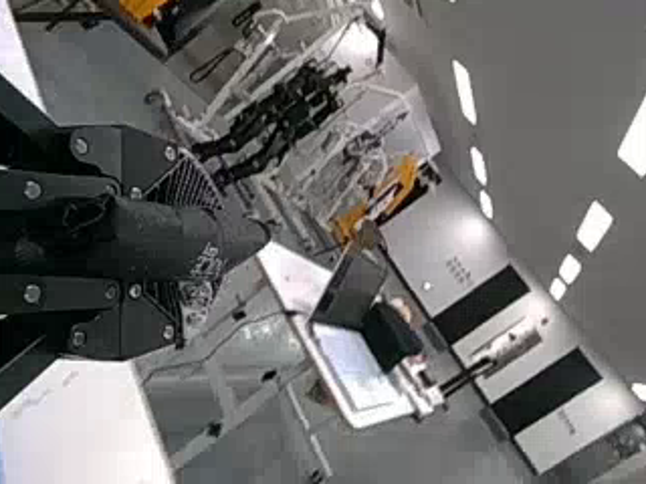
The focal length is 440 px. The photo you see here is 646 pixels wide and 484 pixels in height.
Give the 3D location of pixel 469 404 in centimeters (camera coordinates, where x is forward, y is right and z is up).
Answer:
(755.7, 259.5, -288.2)

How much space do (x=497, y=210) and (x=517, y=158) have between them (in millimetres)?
2834

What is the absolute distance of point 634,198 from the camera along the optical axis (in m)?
3.531

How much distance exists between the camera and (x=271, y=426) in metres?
2.026

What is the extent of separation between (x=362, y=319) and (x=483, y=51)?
404.0cm

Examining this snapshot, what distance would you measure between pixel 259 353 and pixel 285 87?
182.1cm

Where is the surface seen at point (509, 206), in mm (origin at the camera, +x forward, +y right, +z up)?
(7166, 3163, 598)

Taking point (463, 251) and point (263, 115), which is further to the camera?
point (463, 251)

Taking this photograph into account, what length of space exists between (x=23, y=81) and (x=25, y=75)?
2.0 centimetres

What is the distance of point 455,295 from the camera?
8.625 m

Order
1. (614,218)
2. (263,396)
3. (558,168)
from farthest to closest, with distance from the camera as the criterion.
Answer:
1. (558,168)
2. (614,218)
3. (263,396)

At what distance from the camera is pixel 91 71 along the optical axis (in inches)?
119.84

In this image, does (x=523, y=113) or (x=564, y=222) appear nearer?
(x=523, y=113)

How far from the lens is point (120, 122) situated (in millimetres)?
2884

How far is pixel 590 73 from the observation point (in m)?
3.000

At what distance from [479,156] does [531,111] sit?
2698mm

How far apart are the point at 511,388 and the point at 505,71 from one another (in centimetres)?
652.9

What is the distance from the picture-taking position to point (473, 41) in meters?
4.461

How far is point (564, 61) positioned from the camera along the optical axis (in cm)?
320.3

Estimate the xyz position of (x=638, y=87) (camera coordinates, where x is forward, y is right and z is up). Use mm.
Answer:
(2622, 2024, 993)

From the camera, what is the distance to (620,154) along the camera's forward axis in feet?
10.312

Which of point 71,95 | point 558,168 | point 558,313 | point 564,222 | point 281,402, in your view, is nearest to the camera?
point 281,402
